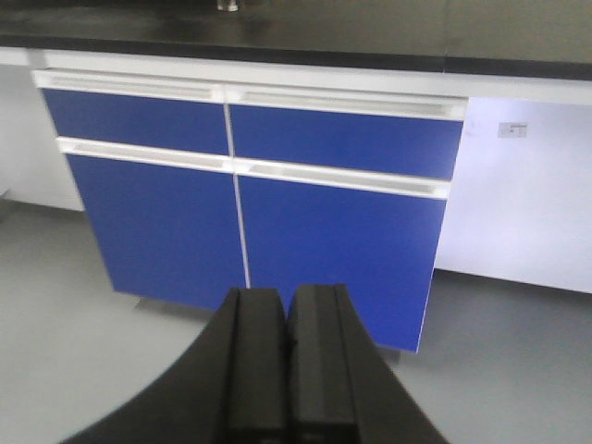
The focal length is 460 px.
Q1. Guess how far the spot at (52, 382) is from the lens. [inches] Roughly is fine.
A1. ~44 in

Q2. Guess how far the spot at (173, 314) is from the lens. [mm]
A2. ~1268 mm

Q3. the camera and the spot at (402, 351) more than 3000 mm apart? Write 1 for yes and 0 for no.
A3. 0

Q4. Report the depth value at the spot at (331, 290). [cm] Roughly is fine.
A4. ~11 cm

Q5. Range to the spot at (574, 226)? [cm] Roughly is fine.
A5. ~114 cm

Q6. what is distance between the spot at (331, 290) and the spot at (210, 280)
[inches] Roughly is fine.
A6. ~41 in

